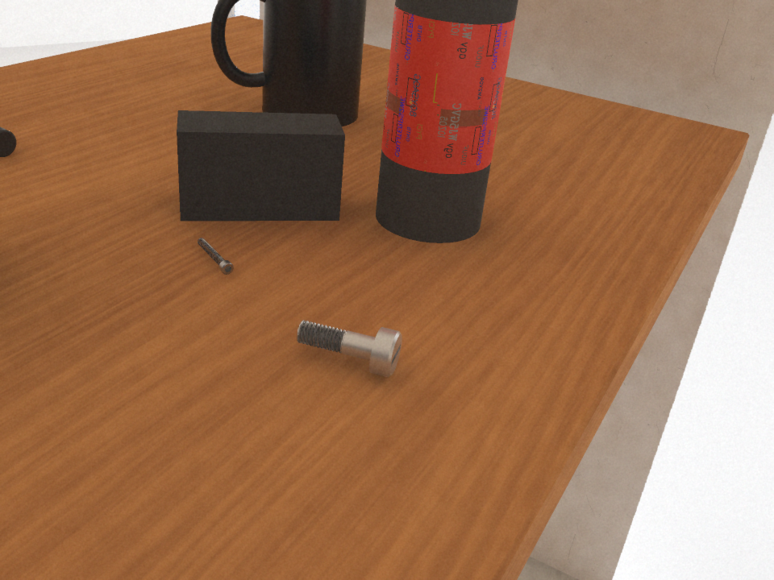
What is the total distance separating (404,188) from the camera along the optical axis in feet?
1.38

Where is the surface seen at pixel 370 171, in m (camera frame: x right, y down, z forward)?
(-0.010, -0.075, 0.509)

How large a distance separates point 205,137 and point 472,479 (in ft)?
0.74

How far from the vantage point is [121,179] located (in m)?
0.47

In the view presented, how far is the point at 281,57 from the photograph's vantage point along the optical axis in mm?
549

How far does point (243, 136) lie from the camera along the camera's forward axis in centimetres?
40.9

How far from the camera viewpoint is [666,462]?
1.21 m

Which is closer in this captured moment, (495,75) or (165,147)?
(495,75)

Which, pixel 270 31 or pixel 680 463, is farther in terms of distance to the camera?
pixel 680 463

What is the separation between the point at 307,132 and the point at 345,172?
8.9 cm

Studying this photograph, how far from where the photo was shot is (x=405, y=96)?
39.9cm

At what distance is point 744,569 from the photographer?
1047 mm

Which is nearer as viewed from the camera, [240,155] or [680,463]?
[240,155]

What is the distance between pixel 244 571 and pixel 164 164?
314 mm

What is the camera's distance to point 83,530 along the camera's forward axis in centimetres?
24.2

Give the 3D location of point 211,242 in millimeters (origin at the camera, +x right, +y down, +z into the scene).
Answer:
(-89, -24, 408)

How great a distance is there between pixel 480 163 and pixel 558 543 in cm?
71.5
